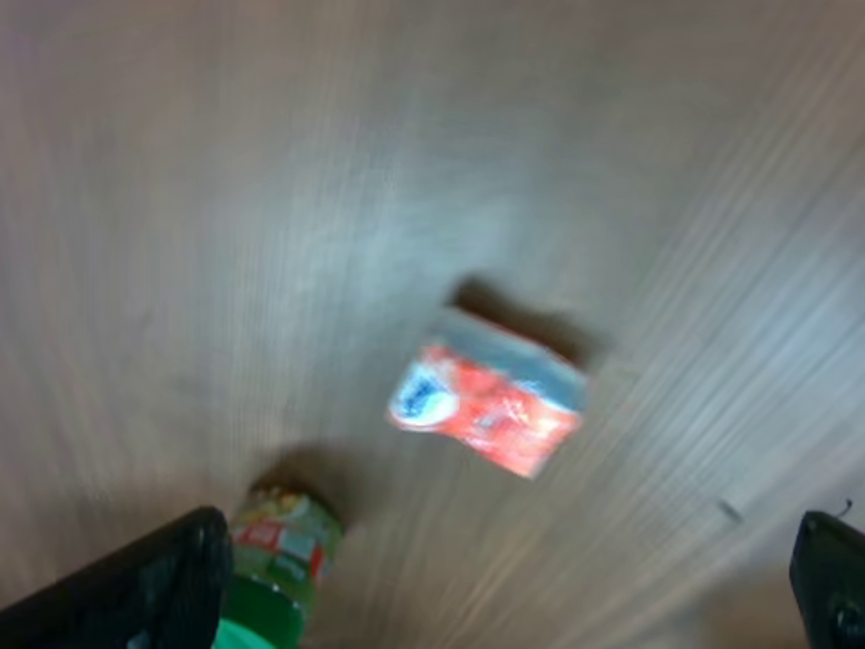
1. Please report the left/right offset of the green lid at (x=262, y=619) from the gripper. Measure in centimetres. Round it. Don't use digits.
thirteen centimetres left
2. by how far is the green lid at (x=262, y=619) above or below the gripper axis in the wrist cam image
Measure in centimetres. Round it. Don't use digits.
nineteen centimetres down
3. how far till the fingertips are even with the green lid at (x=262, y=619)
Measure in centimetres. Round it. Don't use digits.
thirteen centimetres
